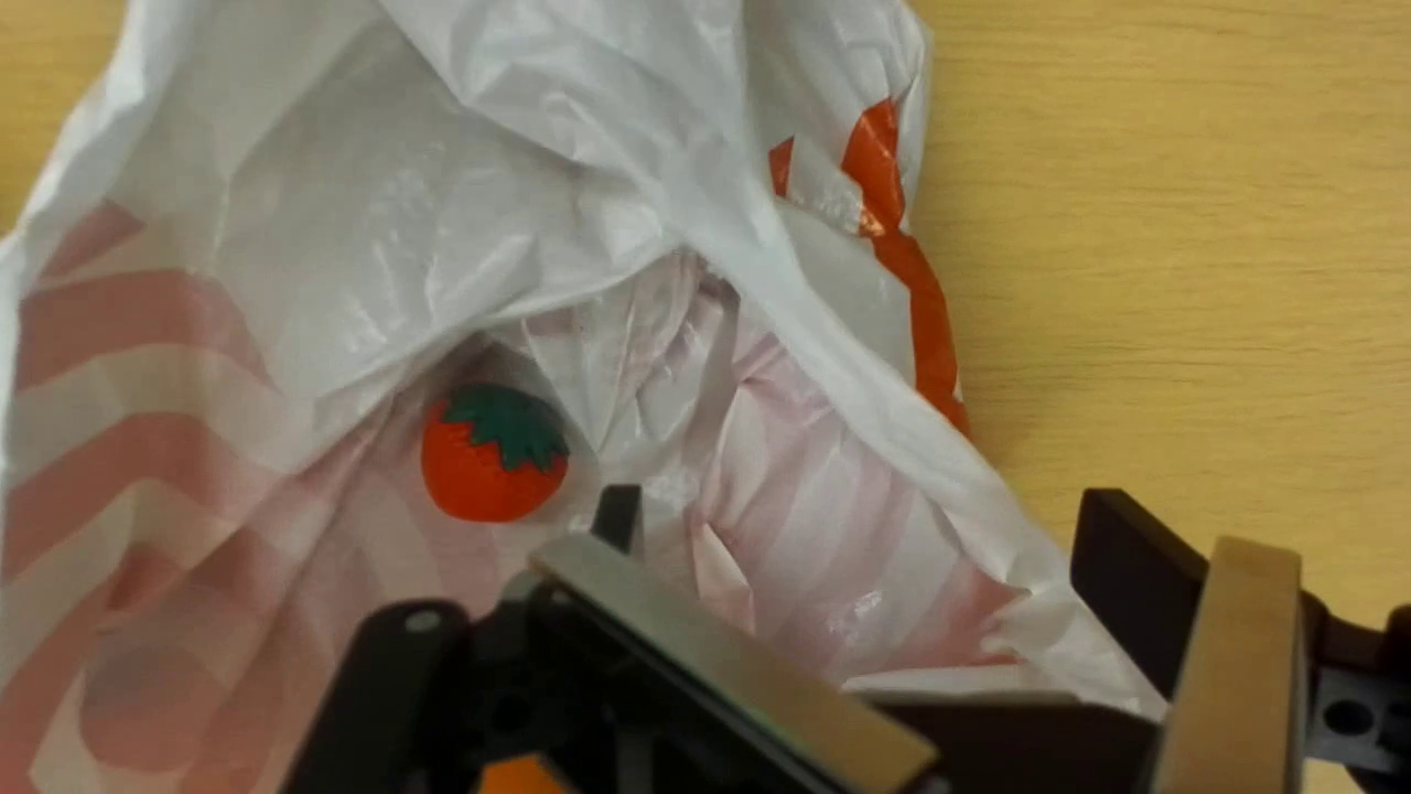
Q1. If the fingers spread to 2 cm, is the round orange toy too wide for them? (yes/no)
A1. Yes.

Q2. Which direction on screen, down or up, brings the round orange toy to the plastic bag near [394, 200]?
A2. Up.

